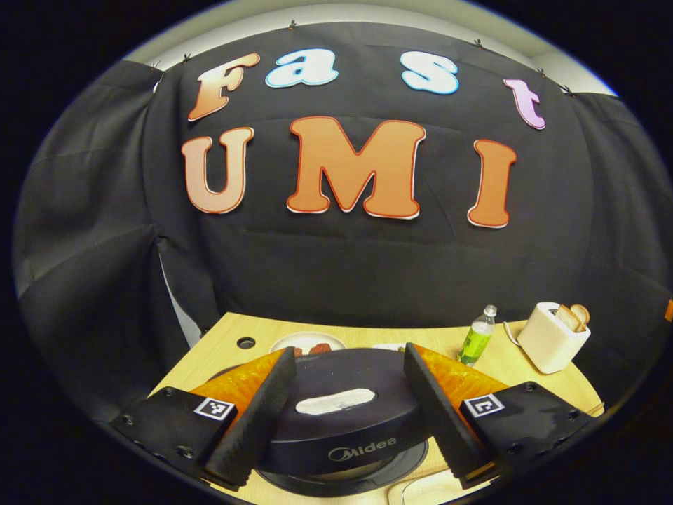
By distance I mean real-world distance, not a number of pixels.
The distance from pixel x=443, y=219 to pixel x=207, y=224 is 0.795 meters.
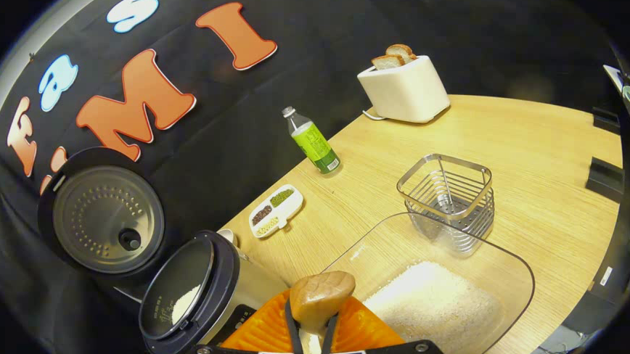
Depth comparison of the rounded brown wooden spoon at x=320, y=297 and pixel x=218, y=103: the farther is pixel x=218, y=103.
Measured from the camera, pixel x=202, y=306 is 0.187 meters away.
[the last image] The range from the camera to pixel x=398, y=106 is 0.531 meters.
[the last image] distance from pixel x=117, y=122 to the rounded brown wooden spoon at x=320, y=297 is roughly 0.821 meters
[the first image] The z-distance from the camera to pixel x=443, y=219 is 0.597 meters.
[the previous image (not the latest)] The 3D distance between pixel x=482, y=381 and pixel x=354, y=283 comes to 0.621 meters.
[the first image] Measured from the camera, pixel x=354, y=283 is 0.696 meters away.
